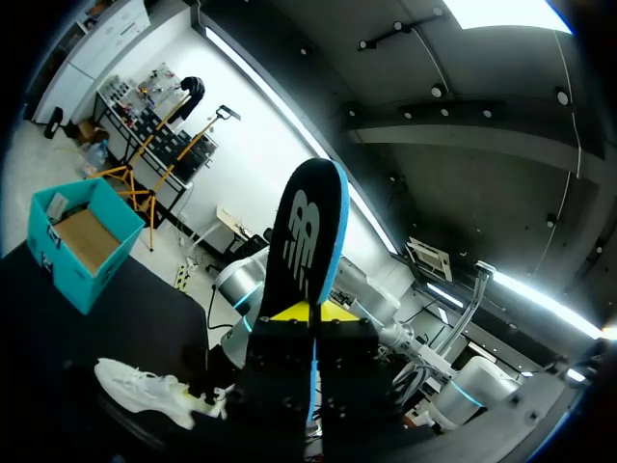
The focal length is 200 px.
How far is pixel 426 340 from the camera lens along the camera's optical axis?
4.650 metres

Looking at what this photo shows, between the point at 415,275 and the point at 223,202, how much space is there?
5.280 metres

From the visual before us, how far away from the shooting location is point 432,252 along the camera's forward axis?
146.65 inches

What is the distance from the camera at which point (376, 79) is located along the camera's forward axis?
7.290 ft

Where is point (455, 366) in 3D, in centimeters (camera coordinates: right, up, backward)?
(392.8, -383.2, -353.6)

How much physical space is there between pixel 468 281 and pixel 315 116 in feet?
15.706

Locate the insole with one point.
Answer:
(307, 232)

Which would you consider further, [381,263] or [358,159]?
[381,263]

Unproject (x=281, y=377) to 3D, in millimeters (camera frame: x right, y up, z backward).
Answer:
(-12, -57, -61)

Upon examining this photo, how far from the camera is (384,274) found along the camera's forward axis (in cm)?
533.4

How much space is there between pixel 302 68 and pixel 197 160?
2298mm

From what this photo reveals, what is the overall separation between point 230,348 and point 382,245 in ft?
16.705

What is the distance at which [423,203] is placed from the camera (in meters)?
3.959

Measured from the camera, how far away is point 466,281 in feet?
11.940

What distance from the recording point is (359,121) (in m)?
3.105

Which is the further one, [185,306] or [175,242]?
[175,242]

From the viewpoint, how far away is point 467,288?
369.9 cm
